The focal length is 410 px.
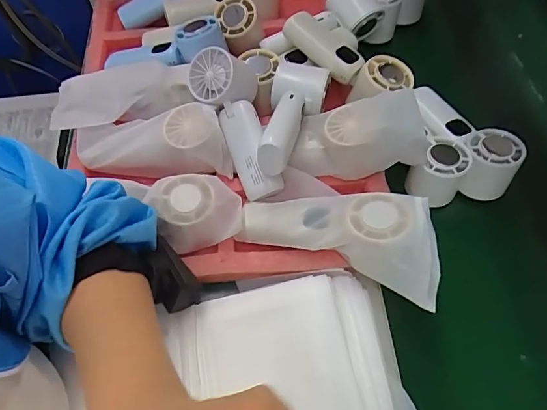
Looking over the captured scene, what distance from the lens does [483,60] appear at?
2.274 feet

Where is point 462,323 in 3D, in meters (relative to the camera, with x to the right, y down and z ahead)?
(0.221, 0.139, 0.489)

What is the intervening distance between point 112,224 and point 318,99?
0.247 metres

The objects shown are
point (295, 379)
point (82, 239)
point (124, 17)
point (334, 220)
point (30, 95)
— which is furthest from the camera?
point (30, 95)

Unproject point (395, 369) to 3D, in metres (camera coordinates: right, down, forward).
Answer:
(0.108, 0.147, 0.368)

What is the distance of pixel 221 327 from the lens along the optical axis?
0.347 metres

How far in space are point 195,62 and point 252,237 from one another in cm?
18.5

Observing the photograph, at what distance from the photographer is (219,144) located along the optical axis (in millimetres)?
395

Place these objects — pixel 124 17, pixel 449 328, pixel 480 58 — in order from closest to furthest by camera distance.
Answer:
1. pixel 449 328
2. pixel 124 17
3. pixel 480 58

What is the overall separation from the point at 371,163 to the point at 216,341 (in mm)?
221

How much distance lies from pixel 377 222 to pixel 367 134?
0.295ft

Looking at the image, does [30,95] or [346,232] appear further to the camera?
[30,95]

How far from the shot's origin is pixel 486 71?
27.36 inches

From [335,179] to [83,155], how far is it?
266 millimetres

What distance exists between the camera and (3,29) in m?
0.835

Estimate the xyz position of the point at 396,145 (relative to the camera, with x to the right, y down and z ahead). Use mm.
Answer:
(113, -55, 381)

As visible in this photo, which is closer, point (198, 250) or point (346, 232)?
point (346, 232)

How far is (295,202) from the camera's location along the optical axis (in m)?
0.383

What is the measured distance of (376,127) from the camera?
37.8 cm

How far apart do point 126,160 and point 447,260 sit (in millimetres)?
382

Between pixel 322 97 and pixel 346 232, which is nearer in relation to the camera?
pixel 346 232

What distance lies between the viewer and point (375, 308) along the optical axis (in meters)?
0.388

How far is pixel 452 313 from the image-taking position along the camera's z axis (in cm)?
49.2
